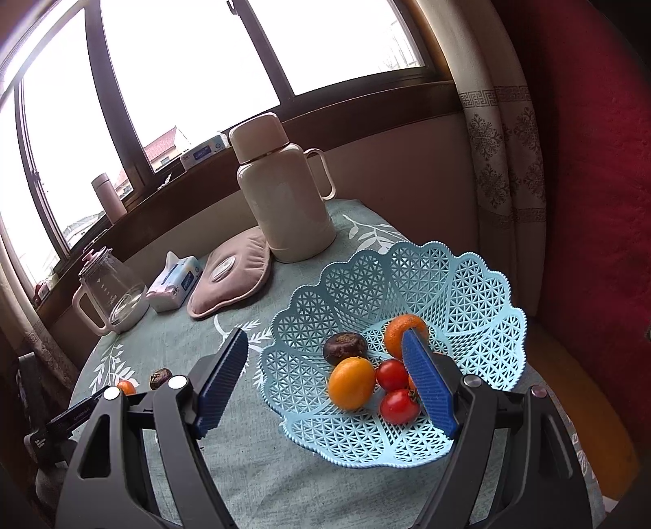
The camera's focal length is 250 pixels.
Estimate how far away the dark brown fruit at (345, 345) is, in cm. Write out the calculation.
Actual span ~ 3.9 cm
Edges: (323, 353), (365, 340)
Apparent span = sqrt((365 - 323)**2 + (353 - 340)**2) = 44 px
Depth = focal length * actual span / apparent span = 250 * 3.9 / 44 = 22.2 cm
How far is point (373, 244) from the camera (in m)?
0.363
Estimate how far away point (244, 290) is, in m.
0.364
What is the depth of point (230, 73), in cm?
55.7
